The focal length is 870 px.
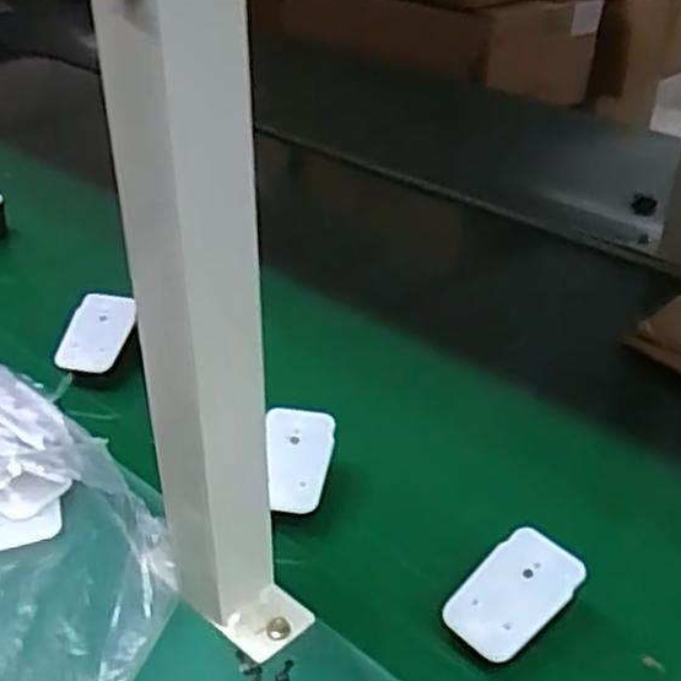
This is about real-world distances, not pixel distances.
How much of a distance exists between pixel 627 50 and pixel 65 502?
1620mm

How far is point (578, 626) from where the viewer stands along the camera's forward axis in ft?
1.458

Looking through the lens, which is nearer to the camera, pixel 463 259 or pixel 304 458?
pixel 304 458

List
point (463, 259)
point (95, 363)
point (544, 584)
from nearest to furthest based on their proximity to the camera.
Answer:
point (544, 584) → point (95, 363) → point (463, 259)

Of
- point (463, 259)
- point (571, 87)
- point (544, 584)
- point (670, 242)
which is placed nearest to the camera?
point (544, 584)

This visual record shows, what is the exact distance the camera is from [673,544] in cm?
47.9

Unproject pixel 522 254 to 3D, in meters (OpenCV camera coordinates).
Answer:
(0.177, -0.083, 0.843)

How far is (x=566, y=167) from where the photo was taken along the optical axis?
103.6cm

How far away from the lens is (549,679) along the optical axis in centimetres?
42.4

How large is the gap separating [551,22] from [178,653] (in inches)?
54.76

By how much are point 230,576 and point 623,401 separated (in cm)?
39.0

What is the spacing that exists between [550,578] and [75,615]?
0.244 m

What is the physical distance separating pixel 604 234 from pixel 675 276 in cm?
8.0

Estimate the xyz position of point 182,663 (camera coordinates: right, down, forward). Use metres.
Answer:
(-0.077, 0.157, 0.418)

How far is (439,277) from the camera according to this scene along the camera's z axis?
87.2cm

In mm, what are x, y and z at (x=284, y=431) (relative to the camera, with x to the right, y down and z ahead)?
(-34, 55, 524)

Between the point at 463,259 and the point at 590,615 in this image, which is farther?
the point at 463,259

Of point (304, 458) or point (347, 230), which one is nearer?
point (304, 458)

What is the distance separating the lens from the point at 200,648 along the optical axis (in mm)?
424

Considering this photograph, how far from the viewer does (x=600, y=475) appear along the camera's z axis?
51.5 cm

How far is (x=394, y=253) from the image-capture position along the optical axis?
90.1 cm

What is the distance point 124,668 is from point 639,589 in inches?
10.62

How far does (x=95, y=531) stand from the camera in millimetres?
499
